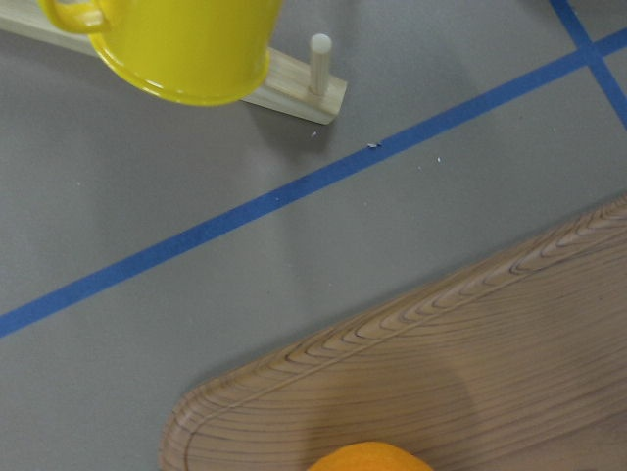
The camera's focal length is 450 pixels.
range point x=67, y=212 to point x=543, y=298 (cm):
23.8
point x=241, y=363 z-depth (cm):
22.1
point x=614, y=423 range from camera (cm):
21.0
